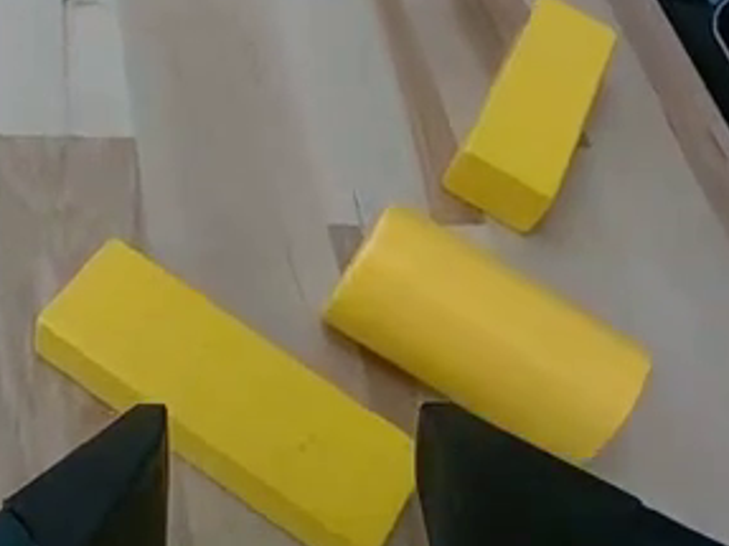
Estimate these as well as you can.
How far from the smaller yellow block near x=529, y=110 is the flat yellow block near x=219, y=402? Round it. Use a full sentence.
distance from the flat yellow block near x=219, y=402 to the smaller yellow block near x=529, y=110 is roughly 12 centimetres
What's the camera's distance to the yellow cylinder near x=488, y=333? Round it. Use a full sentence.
Relative to the camera, the yellow cylinder near x=488, y=333 sits at a depth of 17 centimetres.
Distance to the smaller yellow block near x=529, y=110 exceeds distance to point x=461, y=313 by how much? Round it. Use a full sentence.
Seen from the camera, the smaller yellow block near x=529, y=110 lies further off than point x=461, y=313 by about 6 centimetres.
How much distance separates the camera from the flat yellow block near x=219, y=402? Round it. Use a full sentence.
Relative to the camera, the flat yellow block near x=219, y=402 sits at a depth of 15 centimetres.
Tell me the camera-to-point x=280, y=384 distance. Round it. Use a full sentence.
The z-distance from the camera to point x=280, y=384 is 15 centimetres.
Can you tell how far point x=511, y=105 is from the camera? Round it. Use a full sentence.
In this image, the depth of point x=511, y=105 is roughly 22 centimetres.
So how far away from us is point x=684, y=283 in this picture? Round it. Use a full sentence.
From the viewpoint of this photo, point x=684, y=283 is 23 centimetres away.
